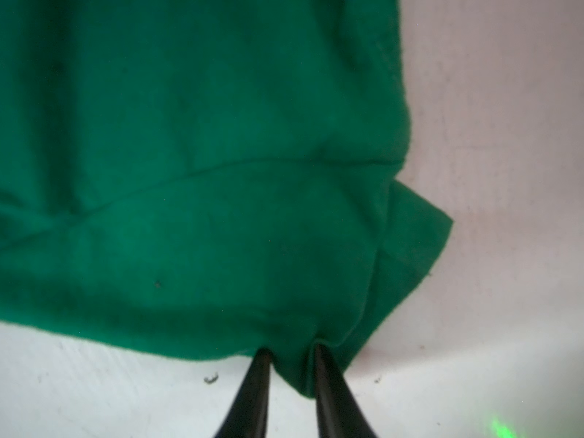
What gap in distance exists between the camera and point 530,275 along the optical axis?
0.294ft

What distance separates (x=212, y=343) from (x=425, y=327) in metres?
0.082

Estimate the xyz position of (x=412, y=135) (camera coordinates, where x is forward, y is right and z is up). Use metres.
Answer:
(0.076, 0.037, 0.024)

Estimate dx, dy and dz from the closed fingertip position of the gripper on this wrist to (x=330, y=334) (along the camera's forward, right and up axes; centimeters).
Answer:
(-0.5, 1.6, 1.1)

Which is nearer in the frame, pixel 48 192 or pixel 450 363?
pixel 48 192

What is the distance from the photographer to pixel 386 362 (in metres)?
0.101

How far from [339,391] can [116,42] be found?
4.10 inches

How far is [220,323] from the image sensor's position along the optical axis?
9.0 centimetres

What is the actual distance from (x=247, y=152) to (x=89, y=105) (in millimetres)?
42

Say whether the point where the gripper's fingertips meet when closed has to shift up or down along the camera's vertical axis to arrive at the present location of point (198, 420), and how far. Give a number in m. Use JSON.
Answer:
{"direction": "down", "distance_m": 0.035}

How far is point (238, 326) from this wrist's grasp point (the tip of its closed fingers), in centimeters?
2.2

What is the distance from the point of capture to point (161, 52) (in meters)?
0.062

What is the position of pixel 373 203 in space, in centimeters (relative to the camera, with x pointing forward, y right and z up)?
(7.9, 2.6, 0.5)

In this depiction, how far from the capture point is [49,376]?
0.331 ft

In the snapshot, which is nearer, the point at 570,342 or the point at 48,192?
the point at 48,192

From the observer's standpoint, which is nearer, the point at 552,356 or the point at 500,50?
the point at 500,50

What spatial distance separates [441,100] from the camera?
0.074 meters

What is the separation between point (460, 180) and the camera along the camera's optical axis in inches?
3.17

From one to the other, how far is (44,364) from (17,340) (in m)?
0.013

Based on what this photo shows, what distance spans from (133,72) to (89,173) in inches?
1.15

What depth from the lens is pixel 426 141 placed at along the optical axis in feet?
0.253

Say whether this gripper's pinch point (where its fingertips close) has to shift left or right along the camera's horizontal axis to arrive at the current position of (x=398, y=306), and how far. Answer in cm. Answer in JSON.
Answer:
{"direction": "right", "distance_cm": 4.2}

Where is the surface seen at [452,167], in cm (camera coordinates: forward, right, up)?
(7.9, 5.1, 1.5)

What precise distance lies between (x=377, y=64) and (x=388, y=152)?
0.023 meters

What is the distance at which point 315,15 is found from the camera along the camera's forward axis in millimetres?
63
